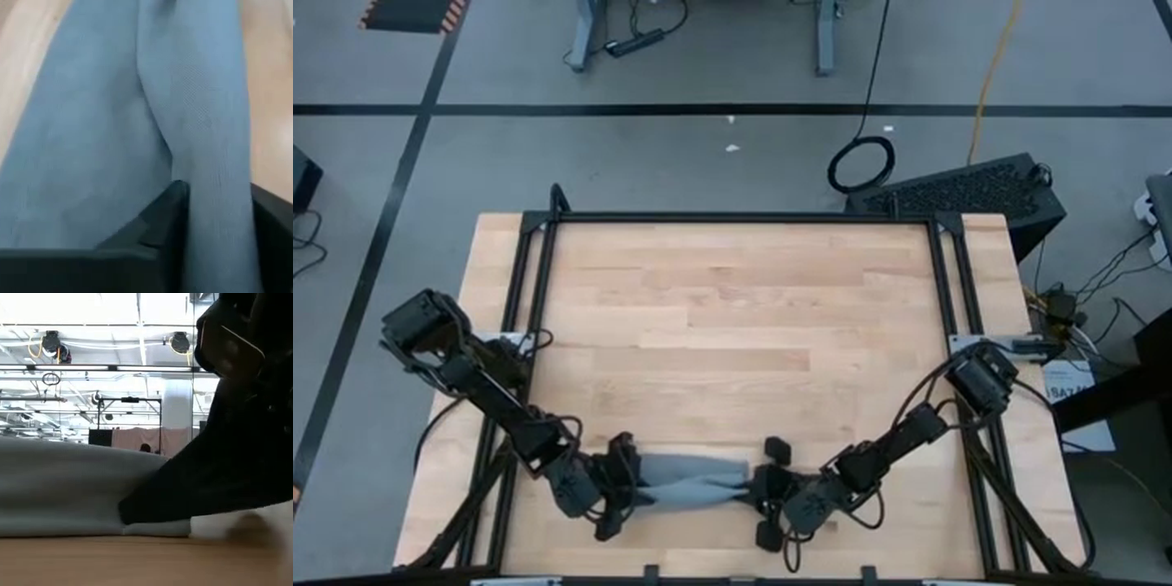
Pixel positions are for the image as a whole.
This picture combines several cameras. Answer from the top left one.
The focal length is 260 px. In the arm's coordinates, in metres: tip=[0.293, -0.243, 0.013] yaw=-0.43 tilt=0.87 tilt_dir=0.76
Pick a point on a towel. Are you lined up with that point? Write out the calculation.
Towel: at (195, 138)
Spot straight below the gripper: (209, 195)
Offset right in the image ≈ -0.011 m
Offset up in the image ≈ 0.019 m
Image right, in the arm's axes = (cos(yaw), sin(yaw)) = (cos(-0.43), sin(-0.43)) = (0.909, -0.417)
Image up, in the arm's axes = (-sin(yaw), cos(yaw)) = (0.417, 0.909)
Move = offset right × image right + offset up × image up = -0.011 × (0.909, -0.417) + 0.019 × (0.417, 0.909) = (-0.002, 0.022) m
Goal = tip + move = (0.293, -0.243) + (-0.002, 0.022) = (0.291, -0.221) m
Distance to move = √((-0.002)² + 0.022²) = 0.022 m
Lined up (within 0.02 m)? 0.022 ≥ 0.02, so no
